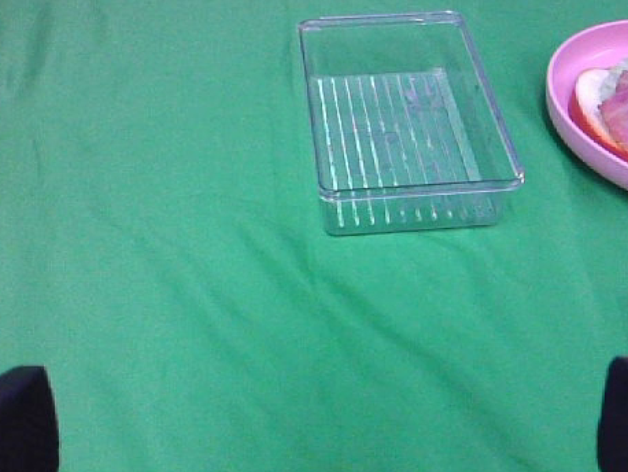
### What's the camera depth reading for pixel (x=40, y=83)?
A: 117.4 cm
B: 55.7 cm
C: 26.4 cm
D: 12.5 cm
B: 55.7 cm

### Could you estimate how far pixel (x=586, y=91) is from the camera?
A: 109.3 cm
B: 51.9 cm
B: 51.9 cm

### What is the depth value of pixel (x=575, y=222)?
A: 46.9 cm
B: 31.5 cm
A: 46.9 cm

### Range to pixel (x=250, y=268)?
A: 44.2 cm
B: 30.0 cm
A: 44.2 cm

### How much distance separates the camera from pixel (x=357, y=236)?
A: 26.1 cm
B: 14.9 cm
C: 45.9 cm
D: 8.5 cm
C: 45.9 cm

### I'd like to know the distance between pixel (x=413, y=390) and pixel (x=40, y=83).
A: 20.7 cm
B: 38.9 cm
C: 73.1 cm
B: 38.9 cm

